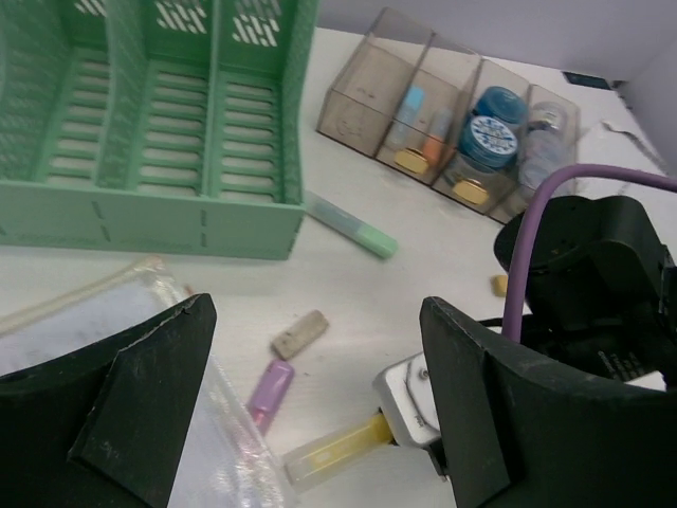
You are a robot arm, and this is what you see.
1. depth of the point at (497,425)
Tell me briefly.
It's about 80 mm away.
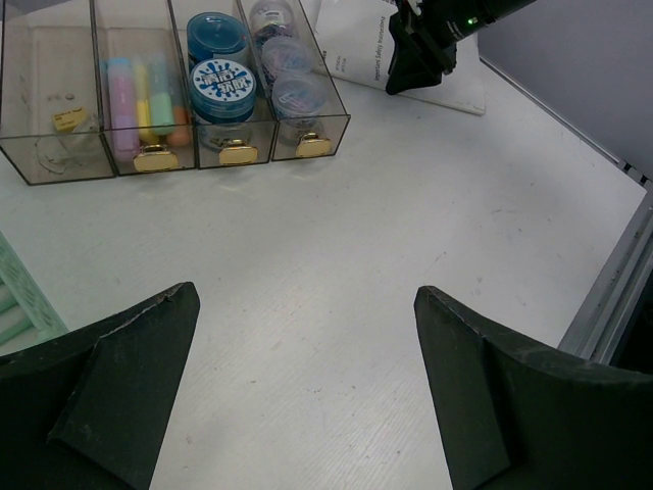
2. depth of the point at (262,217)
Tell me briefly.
It's about 418 mm away.
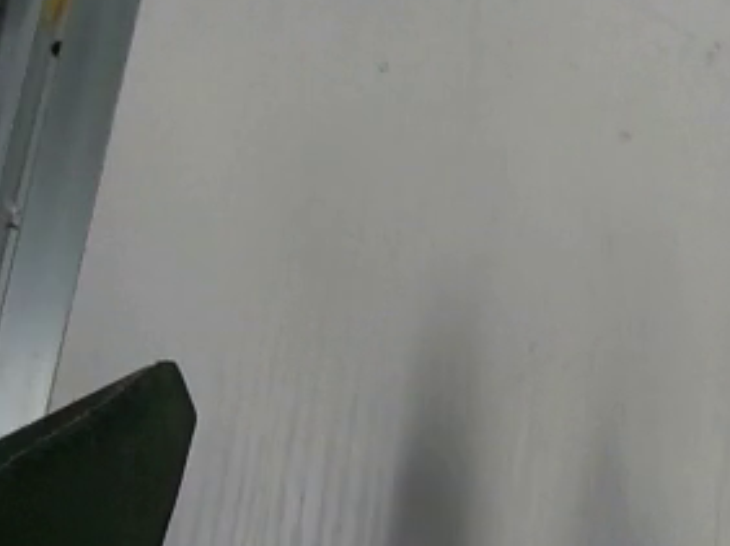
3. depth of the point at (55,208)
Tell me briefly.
It's about 275 mm away.
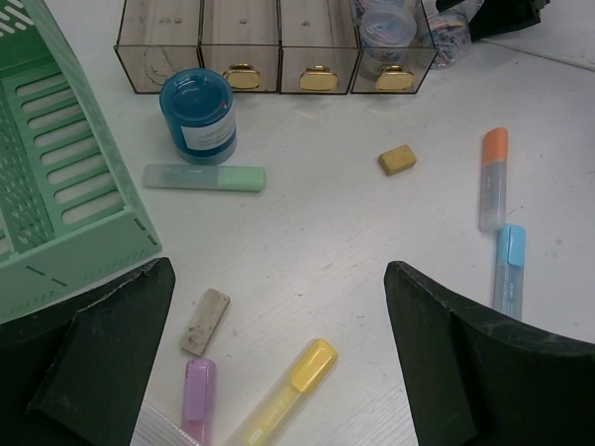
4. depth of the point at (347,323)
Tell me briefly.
It's about 343 mm away.
